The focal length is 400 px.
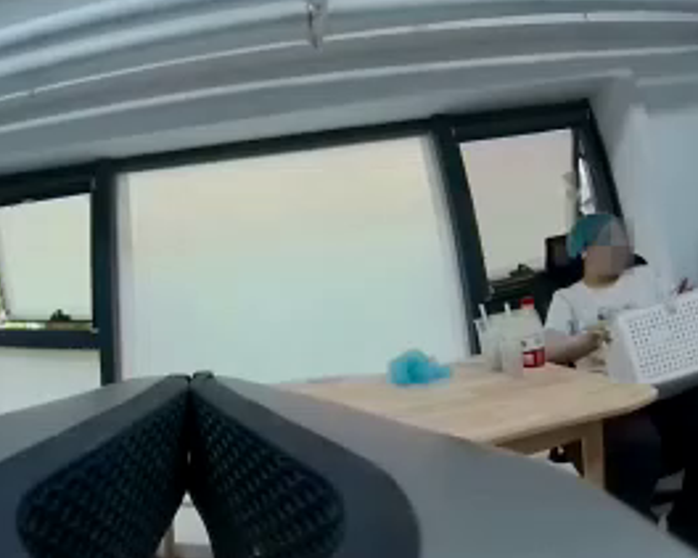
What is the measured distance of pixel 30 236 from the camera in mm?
1638

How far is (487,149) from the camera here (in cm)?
209.3

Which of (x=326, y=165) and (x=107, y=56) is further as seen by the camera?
(x=326, y=165)

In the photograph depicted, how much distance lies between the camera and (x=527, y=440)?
0.81 m

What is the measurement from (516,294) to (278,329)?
1082mm

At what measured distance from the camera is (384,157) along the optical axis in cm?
192.7

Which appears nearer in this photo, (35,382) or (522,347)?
(522,347)

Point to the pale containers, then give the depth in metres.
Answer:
(514, 337), 1.274 metres

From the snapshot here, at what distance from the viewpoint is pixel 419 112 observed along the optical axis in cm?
182.7

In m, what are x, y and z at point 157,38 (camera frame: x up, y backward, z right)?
(0.833, -1.104, -0.627)

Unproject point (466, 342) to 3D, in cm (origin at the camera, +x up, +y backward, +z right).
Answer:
(-28.9, -194.4, 53.1)

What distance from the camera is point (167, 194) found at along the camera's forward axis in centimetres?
173.8

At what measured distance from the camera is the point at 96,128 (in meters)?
1.37

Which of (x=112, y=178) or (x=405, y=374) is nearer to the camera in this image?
(x=405, y=374)

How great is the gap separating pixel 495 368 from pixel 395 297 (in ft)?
2.07

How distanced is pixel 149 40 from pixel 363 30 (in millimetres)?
809

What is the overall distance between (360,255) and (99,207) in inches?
49.28

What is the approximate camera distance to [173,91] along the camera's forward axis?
4.677ft
